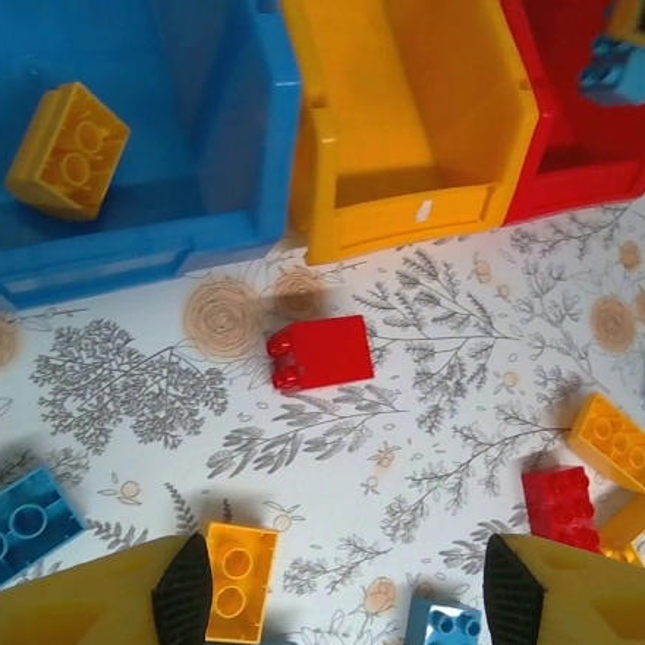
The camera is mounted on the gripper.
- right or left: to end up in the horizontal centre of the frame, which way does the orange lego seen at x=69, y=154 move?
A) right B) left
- A) right
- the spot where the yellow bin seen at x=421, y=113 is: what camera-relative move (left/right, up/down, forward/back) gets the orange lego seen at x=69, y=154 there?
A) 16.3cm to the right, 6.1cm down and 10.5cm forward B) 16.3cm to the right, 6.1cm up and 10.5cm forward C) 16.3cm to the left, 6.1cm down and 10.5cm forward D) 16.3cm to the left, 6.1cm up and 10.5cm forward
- B) 16.3cm to the right, 6.1cm up and 10.5cm forward
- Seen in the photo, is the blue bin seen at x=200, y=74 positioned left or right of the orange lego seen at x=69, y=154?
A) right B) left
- A) right
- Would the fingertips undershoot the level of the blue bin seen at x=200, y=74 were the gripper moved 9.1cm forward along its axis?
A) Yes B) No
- A) Yes
